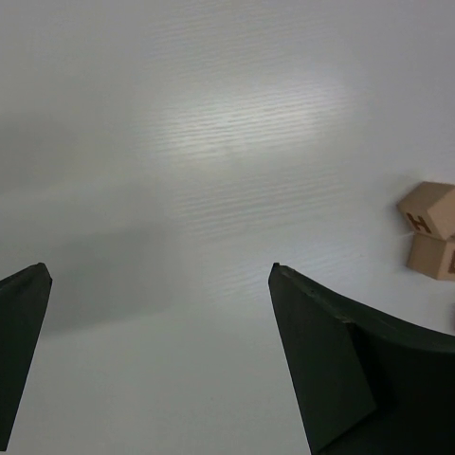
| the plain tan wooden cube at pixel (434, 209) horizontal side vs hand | right |
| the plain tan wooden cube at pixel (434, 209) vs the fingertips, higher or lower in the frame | higher |
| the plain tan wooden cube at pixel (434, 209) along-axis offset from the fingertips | 3.7 in |
